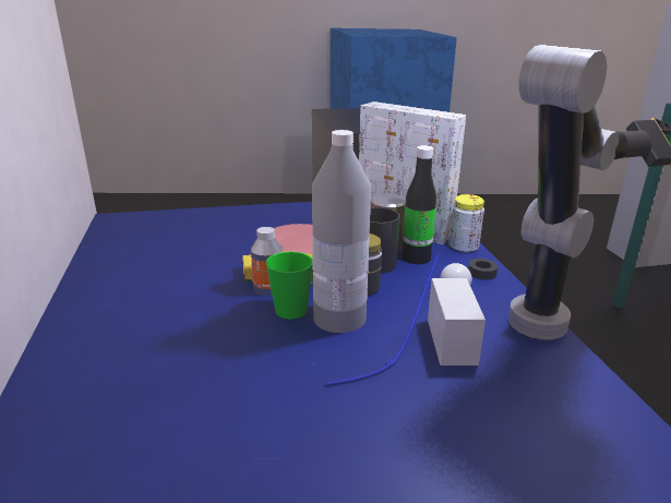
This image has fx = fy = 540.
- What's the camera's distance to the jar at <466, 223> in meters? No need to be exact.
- Roughly 1.10 m from the viewpoint.
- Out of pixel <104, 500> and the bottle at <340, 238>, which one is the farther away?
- The bottle at <340, 238>, it's more distant.
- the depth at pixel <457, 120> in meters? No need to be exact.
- Roughly 1.06 m.
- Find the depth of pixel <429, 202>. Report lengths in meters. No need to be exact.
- Its depth is about 1.03 m.
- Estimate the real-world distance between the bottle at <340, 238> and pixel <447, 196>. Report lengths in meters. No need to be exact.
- Around 0.41 m.
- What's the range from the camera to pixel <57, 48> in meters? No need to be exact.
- 1.12 m from the camera.
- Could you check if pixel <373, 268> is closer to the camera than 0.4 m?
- no
